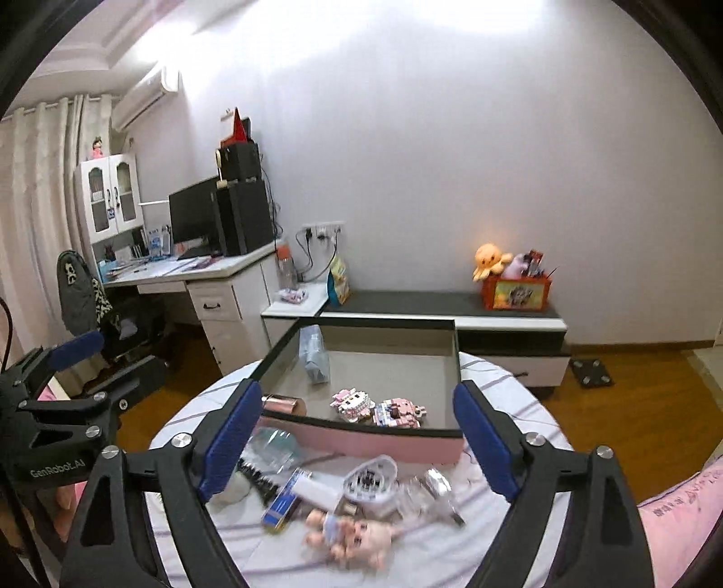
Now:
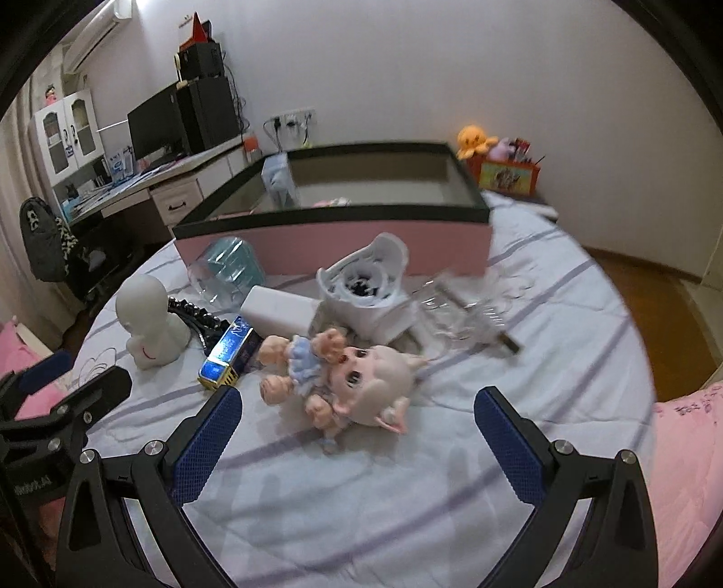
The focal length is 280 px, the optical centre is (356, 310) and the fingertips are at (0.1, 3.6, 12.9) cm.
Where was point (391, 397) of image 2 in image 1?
[376, 551]
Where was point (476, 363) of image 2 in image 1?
[435, 529]
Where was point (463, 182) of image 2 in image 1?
[457, 372]
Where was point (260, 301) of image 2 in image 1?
[304, 488]
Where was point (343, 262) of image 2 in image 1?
[357, 470]
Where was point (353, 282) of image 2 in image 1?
[363, 475]
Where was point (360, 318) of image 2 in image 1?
[365, 504]
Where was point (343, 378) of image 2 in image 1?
[352, 540]
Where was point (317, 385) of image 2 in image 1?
[337, 540]
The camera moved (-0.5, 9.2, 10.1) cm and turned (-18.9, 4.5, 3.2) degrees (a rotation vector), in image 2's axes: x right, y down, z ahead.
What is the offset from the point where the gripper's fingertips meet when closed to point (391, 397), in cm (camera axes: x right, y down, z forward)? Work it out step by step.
Same point in image 1: (376, 551)
Lens distortion: too large to triangulate
Depth by eye ≈ 11.3 cm
Right of the camera ≈ 1.5 cm
Down from the camera ≈ 3.7 cm
From the fingertips = (right, down, depth) - fingertips = (1.5, 3.7, 11.3) - (0.1, 3.6, 12.9) = (1.4, 0.1, -1.6) cm
Would the fingertips close on that exact spot? yes
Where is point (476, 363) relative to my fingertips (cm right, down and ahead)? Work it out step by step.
Same point in image 1: (435, 529)
Lens distortion: too large to triangulate
Depth by eye ≈ 14.4 cm
Right of the camera ≈ 6.8 cm
Down from the camera ≈ 3.0 cm
From the fingertips = (right, down, depth) - fingertips = (6.8, 3.0, 14.4) - (0.1, 3.6, 12.9) = (6.7, -0.6, 1.5) cm
Would the fingertips close on that exact spot? no
